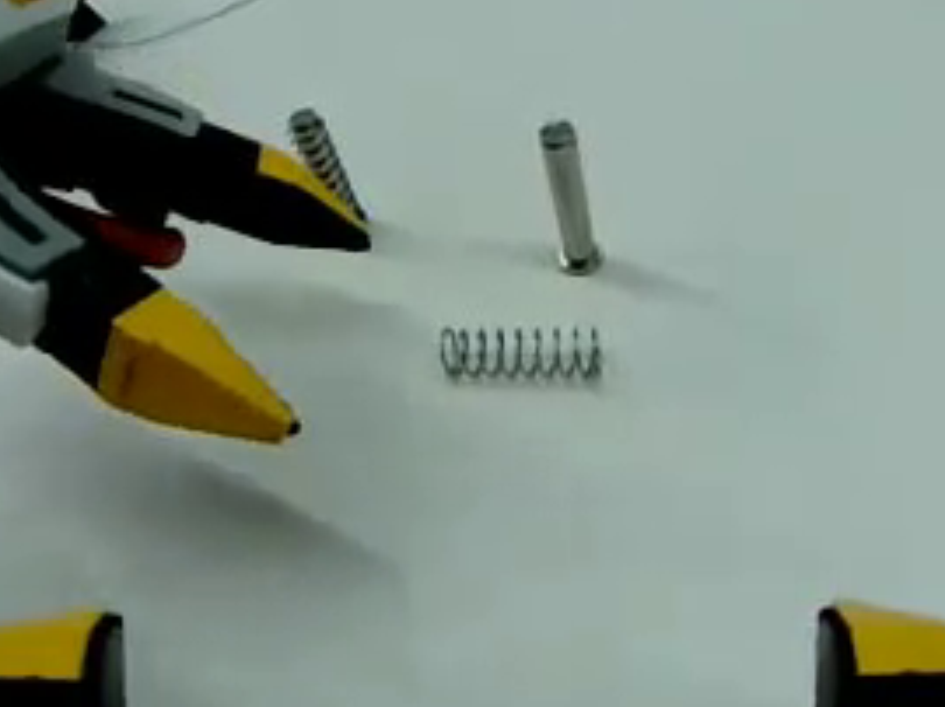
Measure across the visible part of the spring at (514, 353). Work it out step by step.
Real size ≈ 5.3 cm
Opposite edges: (442, 353), (603, 353)
Apparent size = 603 - 442 = 161 px
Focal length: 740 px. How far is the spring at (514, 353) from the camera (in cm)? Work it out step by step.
Distance from the camera = focal length · real size / apparent size = 740 · 5.3 / 161 = 24.4 cm
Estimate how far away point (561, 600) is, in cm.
17.9
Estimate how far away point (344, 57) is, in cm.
44.3
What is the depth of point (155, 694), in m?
0.18
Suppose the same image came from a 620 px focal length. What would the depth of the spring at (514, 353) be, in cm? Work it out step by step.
Distance from the camera = focal length · real size / apparent size = 620 · 5.3 / 161 = 20.4 cm
